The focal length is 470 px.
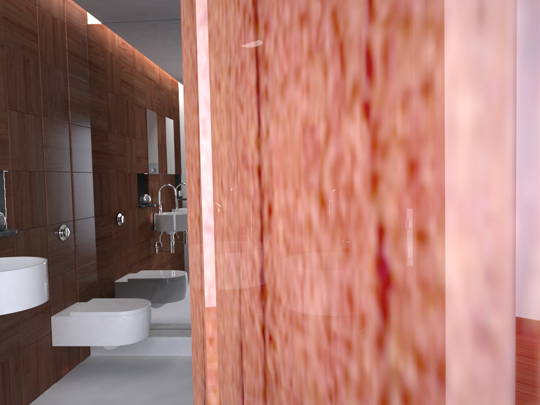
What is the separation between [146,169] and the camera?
332 cm

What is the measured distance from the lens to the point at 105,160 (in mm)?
3339

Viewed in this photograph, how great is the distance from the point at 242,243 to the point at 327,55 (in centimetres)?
19

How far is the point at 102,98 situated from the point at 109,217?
849mm

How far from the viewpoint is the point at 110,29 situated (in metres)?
3.29

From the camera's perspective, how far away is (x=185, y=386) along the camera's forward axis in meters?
2.73

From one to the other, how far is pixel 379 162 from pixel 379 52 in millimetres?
46

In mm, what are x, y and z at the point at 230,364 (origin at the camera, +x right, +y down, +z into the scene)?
(-37, 154, 444)

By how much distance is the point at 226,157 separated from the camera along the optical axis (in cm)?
43

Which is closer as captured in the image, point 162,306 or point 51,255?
point 51,255

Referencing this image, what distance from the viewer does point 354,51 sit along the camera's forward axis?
0.22 metres

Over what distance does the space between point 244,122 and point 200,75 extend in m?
0.16

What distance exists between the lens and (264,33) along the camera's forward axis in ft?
1.07

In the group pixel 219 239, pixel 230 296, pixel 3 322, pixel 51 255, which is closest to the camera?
pixel 230 296

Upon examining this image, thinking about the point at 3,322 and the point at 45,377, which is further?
the point at 45,377

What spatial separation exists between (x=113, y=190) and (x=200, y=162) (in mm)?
3025

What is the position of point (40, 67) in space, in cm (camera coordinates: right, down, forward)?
(-133, -78, 271)

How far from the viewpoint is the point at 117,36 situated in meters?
3.28

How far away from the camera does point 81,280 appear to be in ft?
10.3

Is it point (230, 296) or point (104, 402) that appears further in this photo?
point (104, 402)

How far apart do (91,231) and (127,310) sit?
811 millimetres

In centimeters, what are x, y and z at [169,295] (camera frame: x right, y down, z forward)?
(-73, 67, 336)

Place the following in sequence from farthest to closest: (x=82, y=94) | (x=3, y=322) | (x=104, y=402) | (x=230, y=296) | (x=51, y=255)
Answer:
1. (x=82, y=94)
2. (x=51, y=255)
3. (x=104, y=402)
4. (x=3, y=322)
5. (x=230, y=296)
